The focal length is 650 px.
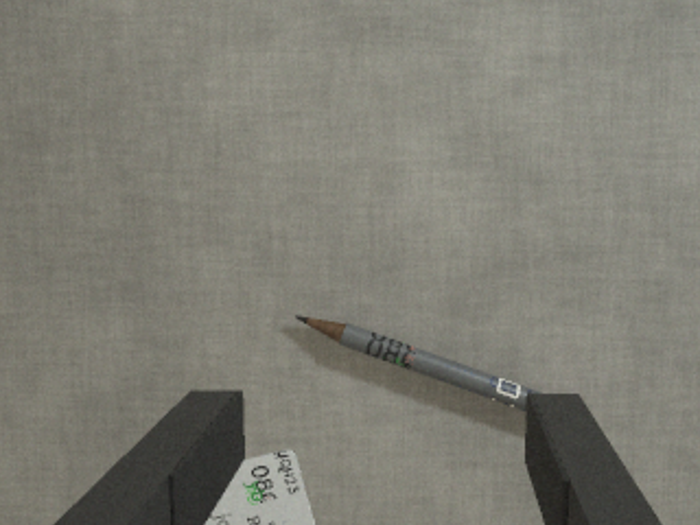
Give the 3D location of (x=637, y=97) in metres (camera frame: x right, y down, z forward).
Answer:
(0.110, -0.064, 0.238)

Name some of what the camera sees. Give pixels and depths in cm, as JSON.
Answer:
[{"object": "pen", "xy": [423, 362], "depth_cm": 25.0}]

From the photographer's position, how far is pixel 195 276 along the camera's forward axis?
26.6cm

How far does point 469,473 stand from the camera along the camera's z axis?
26.3 cm

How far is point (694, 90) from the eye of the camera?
235mm

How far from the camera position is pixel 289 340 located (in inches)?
10.42

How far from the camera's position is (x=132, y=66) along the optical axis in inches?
10.20

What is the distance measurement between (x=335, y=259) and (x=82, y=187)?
0.103m

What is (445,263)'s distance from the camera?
0.254 m

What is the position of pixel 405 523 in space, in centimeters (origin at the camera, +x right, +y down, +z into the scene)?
(2.3, 10.7, 26.8)

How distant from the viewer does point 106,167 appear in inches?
10.42

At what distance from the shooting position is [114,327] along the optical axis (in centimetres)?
27.2

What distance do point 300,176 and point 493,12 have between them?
97 millimetres
